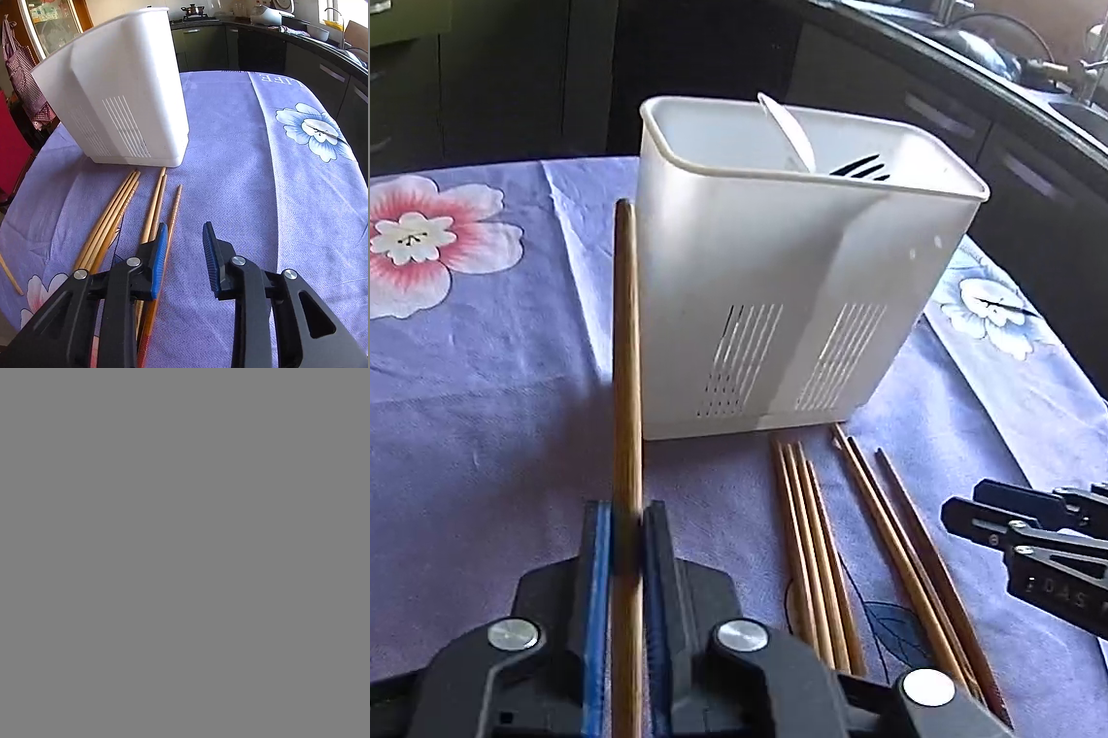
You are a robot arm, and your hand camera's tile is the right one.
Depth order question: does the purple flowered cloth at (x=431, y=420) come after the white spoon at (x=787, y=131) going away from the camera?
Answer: yes
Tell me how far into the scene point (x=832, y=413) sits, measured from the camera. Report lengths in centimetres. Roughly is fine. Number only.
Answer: 33
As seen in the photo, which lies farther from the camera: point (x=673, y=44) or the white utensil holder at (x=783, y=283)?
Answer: point (x=673, y=44)
